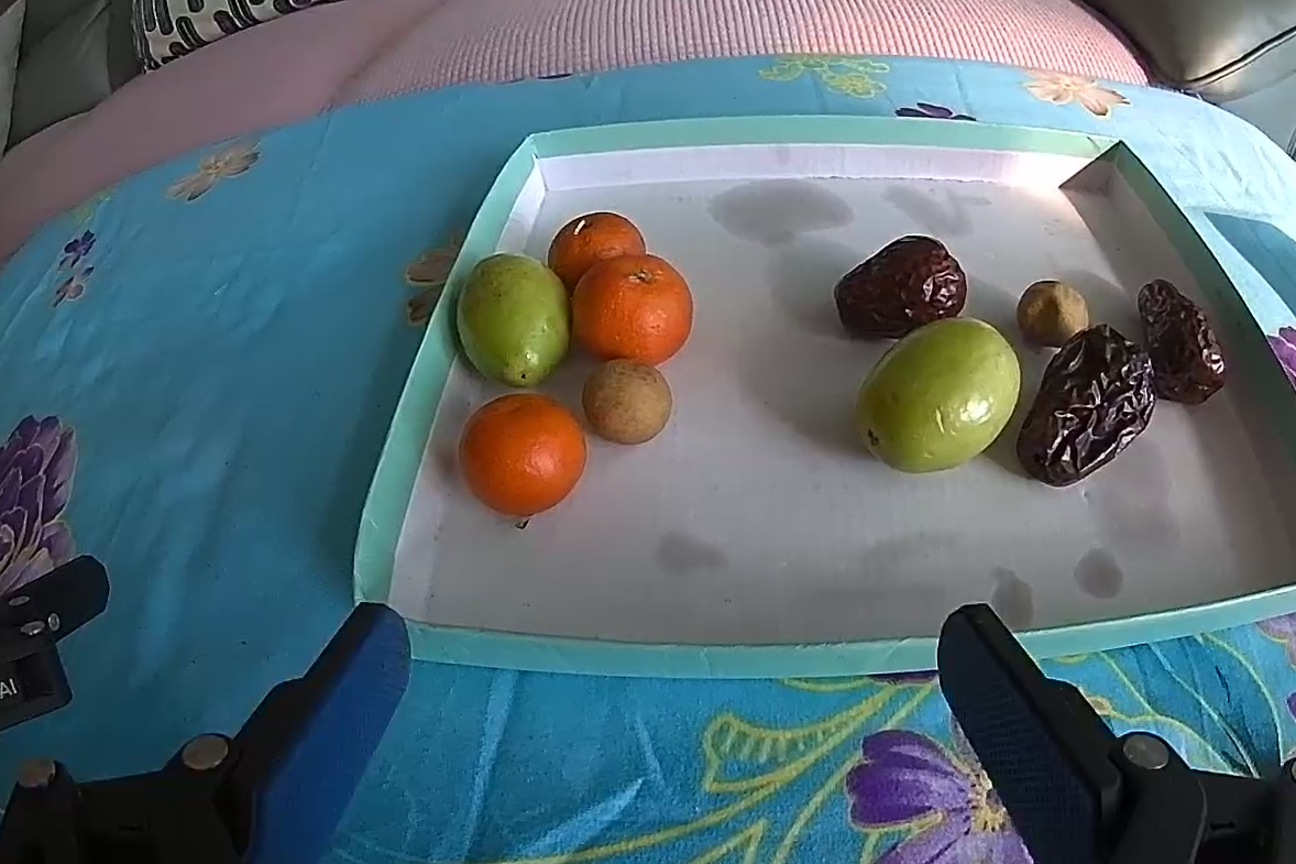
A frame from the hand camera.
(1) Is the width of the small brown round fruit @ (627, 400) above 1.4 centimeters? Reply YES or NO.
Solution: YES
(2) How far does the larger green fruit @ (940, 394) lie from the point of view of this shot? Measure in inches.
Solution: It's roughly 6.6 inches from the lens.
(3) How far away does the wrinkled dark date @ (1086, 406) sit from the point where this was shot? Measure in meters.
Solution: I'd say 0.170 meters.
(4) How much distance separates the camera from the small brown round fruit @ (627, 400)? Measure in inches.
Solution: 7.7 inches from the camera.
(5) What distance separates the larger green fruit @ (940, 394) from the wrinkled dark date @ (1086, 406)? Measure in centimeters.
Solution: 5.1 centimeters
